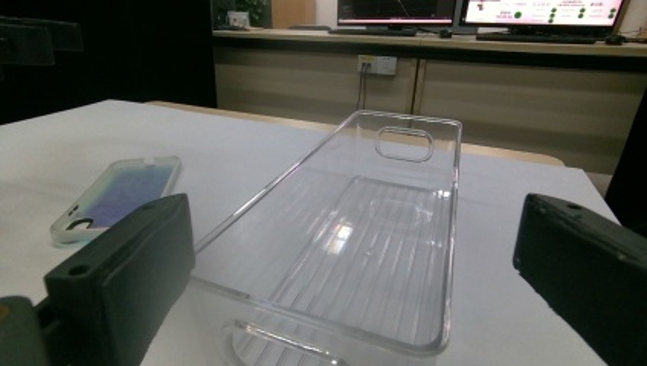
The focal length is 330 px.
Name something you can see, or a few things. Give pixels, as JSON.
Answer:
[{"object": "clear tray", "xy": [366, 229]}]

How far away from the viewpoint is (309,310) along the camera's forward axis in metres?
0.201

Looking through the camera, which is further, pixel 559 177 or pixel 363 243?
pixel 559 177

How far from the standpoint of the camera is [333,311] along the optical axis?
0.201m

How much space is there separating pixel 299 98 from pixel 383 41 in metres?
0.482

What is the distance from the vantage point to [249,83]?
1.701 m

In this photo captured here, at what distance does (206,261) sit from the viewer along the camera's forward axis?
142mm

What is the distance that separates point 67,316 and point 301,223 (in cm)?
18.8

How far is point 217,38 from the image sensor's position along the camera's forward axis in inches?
56.30

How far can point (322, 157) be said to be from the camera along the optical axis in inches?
9.99

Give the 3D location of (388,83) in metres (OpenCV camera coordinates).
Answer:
(0.295, -0.450, 1.479)

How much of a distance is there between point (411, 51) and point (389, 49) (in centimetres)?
8.8

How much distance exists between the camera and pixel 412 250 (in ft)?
0.827

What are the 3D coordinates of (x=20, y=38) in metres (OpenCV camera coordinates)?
(-0.192, -0.092, 0.210)

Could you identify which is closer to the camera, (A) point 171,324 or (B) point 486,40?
(A) point 171,324

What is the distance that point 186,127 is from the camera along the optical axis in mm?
506

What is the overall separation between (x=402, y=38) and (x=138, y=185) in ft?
4.358

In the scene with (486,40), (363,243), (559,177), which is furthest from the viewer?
(486,40)
